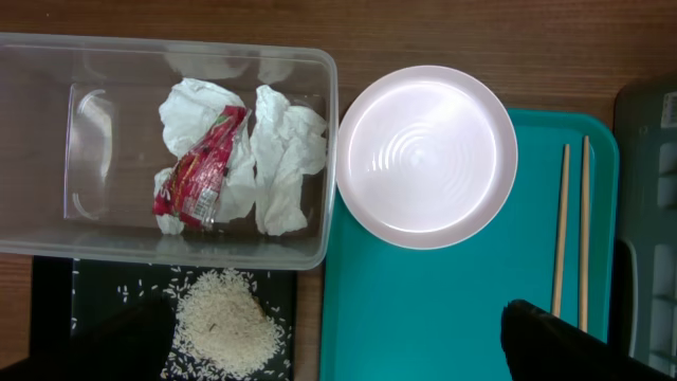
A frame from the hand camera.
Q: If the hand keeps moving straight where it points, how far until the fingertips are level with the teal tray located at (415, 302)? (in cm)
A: 21.7 centimetres.
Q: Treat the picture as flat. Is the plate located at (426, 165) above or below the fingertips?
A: Above.
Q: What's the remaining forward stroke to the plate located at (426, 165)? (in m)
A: 0.276 metres.
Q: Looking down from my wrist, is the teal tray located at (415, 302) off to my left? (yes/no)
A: No.
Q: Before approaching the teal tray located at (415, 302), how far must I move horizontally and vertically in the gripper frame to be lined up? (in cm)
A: 8.4 centimetres right and 20.5 centimetres down.
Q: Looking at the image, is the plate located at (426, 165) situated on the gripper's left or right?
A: Right.
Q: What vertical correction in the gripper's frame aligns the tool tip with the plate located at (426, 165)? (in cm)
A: 6.6 centimetres down.
